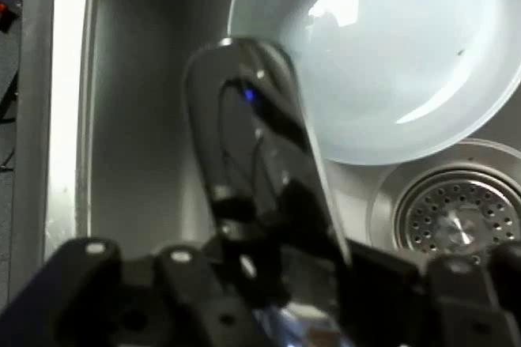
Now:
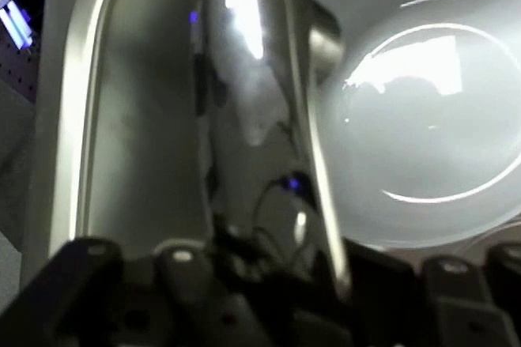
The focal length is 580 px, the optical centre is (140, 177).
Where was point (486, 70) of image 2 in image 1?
[428, 13]
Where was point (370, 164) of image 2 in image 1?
[322, 89]
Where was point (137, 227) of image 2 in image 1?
[124, 142]
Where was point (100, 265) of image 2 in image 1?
on the gripper
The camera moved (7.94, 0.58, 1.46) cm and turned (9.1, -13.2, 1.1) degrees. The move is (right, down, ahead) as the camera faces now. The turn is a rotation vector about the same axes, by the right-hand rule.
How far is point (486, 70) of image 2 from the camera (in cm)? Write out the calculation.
In image 1: (428, 13)
Lens distortion: small
Corrected for the turn = (428, 13) rotated by (-9.1, 13.2, -1.1) degrees = (602, 84)
Parallax in x = 602 − 486 = 116 px
Pixels from centre = 602 − 140 = 462 px
Depth = (focal length × move right − pixels from centre × move ahead) / parallax = (580 × 7.94 − 462 × 1.46) / 116 = (4605.2 − 674.52) / 116 = 3930.68 / 116 = 33.9 cm
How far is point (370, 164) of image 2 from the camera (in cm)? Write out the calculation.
In image 1: (322, 89)
Lens distortion: small
Corrected for the turn = (322, 89) rotated by (-9.1, 13.2, -1.1) degrees = (479, 173)
Parallax in x = 479 − 370 = 109 px
Pixels from centre = 479 − 140 = 339 px
Depth = (focal length × move right − pixels from centre × move ahead) / parallax = (580 × 7.94 − 339 × 1.46) / 109 = (4605.2 − 494.94) / 109 = 4110.26 / 109 = 37.7 cm
